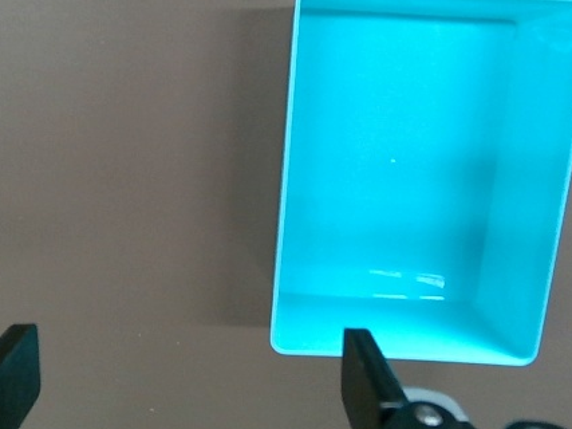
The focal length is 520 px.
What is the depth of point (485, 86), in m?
0.511
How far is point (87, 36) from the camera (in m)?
0.509
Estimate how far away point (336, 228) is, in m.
0.540
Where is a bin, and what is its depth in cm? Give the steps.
Pixel: (548, 162)
Endpoints: (283, 164), (568, 186)
Size in pixels = √((568 − 283)² + (186 − 164)²) = 286 px
True size ≈ 24.9 cm
Distance = focal length × true size / size in pixels = 520 × 24.9 / 286 = 45.3 cm
